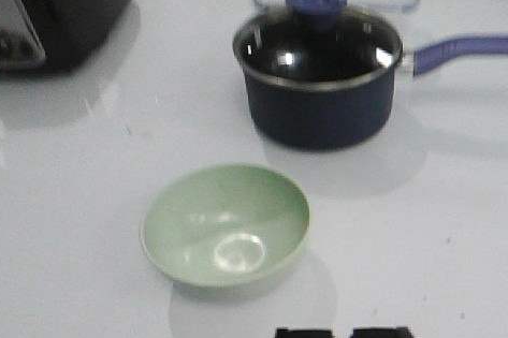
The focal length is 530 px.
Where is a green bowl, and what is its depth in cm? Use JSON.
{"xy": [228, 228], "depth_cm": 49.4}
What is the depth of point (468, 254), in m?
0.473
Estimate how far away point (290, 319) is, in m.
0.428
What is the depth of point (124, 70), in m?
0.658
